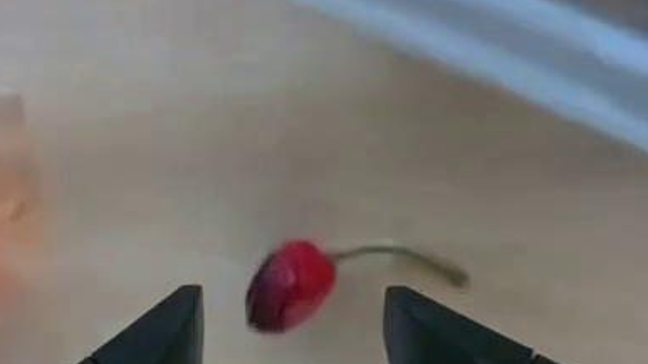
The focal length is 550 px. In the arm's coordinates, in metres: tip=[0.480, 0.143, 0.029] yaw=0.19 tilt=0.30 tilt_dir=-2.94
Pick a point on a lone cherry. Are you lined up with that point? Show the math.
Lone cherry: at (292, 284)
Going straight down, the gripper lands at: (324, 274)
Gap right in the picture ~ -0.006 m
Gap up in the picture ~ -0.002 m
Picture right, in the arm's axes = (cos(yaw), sin(yaw)) = (cos(0.19), sin(0.19)) = (0.982, 0.189)
Picture up, in the arm's axes = (-sin(yaw), cos(yaw)) = (-0.189, 0.982)
Move = gap right * picture right + gap up * picture up = -0.006 * (0.982, 0.189) + (-0.002) * (-0.189, 0.982) = (-0.006, -0.003) m
Target = tip + move = (0.480, 0.143) + (-0.006, -0.003) = (0.474, 0.140) m
Distance to move = sqrt((-0.006)**2 + (-0.003)**2) = 0.007 m
Lined up (within 0.02 m)? 0.007 < 0.02, so yes
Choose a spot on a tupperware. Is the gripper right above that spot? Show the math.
Tupperware: at (479, 17)
Going straight down, the gripper lands at: (324, 274)
Gap right in the picture ~ 0.027 m
Gap up in the picture ~ 0.054 m
Picture right, in the arm's axes = (cos(yaw), sin(yaw)) = (cos(0.19), sin(0.19)) = (0.982, 0.189)
Picture up, in the arm's axes = (-sin(yaw), cos(yaw)) = (-0.189, 0.982)
Move = gap right * picture right + gap up * picture up = 0.027 * (0.982, 0.189) + 0.054 * (-0.189, 0.982) = (0.016, 0.058) m
Target = tip + move = (0.480, 0.143) + (0.016, 0.058) = (0.496, 0.201) m
Distance to move = sqrt(0.016**2 + 0.058**2) = 0.060 m
Lined up (within 0.02 m)? 0.060 >= 0.02, so no
